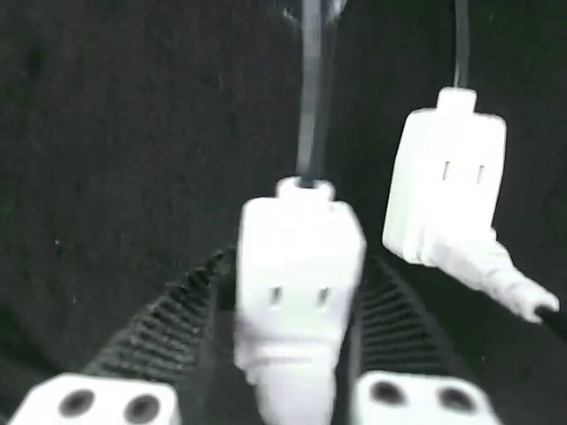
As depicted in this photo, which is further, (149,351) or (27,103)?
(27,103)

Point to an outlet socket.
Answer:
(300,266)

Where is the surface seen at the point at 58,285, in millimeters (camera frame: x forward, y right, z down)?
(135, -74, 26)

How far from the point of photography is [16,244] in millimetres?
131

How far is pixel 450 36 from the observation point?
13.6 cm

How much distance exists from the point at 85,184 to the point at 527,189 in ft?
0.515

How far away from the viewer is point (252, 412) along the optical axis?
15.6 cm

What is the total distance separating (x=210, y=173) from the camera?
0.134 meters

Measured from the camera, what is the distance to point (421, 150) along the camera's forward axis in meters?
0.130

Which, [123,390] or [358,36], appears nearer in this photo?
[123,390]

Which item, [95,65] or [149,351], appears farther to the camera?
[95,65]

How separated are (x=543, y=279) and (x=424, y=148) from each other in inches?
3.23

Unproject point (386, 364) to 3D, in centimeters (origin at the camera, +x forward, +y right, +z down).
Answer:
(8.5, 2.3, 3.3)

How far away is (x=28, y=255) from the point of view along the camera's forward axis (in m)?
0.132

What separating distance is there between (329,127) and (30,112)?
0.308 feet

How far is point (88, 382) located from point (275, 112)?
0.093 meters

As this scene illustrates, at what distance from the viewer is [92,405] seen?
72 millimetres

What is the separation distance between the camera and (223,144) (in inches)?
5.23
